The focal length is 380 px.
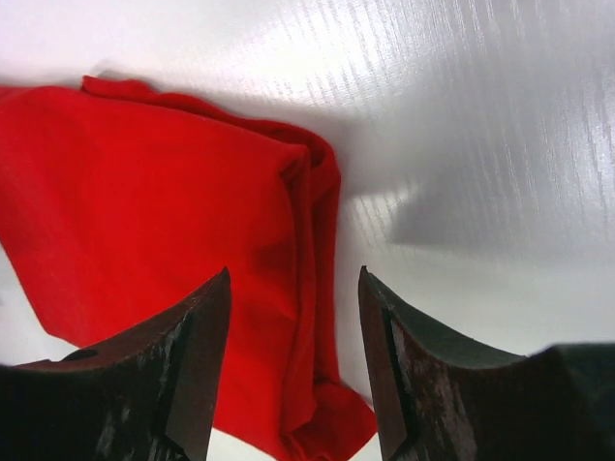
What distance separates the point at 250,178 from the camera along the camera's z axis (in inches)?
6.03

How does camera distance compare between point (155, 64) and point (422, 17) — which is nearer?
point (422, 17)

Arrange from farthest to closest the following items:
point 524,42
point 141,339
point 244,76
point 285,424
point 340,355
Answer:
point 340,355 > point 285,424 > point 244,76 > point 524,42 > point 141,339

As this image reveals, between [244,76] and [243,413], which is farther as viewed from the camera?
[243,413]

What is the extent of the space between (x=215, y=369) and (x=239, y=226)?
0.202 feet

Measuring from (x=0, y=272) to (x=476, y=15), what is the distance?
18.65 inches

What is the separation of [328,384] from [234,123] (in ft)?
0.501

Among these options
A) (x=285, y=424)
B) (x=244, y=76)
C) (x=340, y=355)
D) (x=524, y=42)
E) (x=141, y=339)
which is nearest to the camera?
(x=141, y=339)

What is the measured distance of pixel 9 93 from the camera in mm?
213

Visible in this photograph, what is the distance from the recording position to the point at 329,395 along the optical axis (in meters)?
0.219

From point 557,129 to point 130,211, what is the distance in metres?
0.189

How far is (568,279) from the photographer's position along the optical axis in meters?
0.137

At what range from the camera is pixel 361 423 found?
8.62 inches

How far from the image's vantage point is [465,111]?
126mm

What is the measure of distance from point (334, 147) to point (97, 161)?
4.99 inches

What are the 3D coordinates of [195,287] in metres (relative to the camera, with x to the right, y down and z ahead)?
(-0.056, 0.028, 0.189)

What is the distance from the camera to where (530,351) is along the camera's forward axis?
6.24 inches

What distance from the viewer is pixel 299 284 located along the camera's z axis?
164 mm

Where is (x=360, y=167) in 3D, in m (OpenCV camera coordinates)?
(0.021, -0.025, 0.152)

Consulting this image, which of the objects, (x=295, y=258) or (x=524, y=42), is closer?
(x=524, y=42)

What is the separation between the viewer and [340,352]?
0.213 m

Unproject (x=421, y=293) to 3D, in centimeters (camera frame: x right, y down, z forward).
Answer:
(5.1, 2.8, 16.9)

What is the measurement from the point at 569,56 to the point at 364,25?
0.204 feet
